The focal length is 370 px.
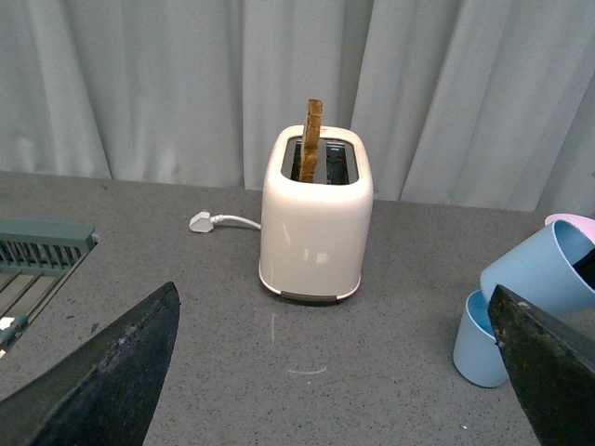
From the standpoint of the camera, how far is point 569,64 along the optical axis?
0.570m

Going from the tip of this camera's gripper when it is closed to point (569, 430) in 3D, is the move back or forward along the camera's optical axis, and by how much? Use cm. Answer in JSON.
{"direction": "back", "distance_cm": 2.8}

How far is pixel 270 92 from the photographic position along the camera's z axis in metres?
0.630

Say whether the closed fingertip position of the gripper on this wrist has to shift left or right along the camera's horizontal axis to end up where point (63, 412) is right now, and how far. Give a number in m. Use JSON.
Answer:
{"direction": "left", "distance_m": 0.046}

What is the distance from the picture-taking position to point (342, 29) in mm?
575

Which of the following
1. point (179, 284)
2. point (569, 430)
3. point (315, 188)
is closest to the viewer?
point (569, 430)

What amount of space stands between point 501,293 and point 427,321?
0.405m

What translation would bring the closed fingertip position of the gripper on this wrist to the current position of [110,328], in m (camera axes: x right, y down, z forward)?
(-0.049, 0.000, -0.023)

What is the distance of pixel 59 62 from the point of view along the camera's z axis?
61.3 centimetres

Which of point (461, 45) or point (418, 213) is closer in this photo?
point (461, 45)

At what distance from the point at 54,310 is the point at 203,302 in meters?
0.180

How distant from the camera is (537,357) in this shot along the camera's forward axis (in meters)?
0.081

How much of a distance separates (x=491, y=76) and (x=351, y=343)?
1.571 feet

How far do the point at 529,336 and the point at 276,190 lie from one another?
0.342 meters

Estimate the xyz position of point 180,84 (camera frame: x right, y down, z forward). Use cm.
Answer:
(-20.0, -24.8, 63.4)

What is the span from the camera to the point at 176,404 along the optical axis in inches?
14.23

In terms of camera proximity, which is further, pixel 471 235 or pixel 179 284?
pixel 471 235

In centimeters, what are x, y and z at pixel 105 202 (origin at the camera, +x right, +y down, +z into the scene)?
(-34.7, -4.8, 66.8)

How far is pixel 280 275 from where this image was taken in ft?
1.508

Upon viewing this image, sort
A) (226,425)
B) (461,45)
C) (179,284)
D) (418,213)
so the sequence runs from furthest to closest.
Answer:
(418,213)
(461,45)
(179,284)
(226,425)

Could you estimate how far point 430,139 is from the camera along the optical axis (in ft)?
2.109

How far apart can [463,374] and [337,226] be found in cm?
21.3

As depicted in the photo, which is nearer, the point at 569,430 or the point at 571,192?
the point at 569,430

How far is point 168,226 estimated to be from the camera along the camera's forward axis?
61.6 centimetres

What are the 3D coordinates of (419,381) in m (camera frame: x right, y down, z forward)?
(0.132, 0.165, 0.399)

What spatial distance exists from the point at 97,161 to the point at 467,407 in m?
0.734

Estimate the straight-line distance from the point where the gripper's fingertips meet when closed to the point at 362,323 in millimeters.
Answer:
381
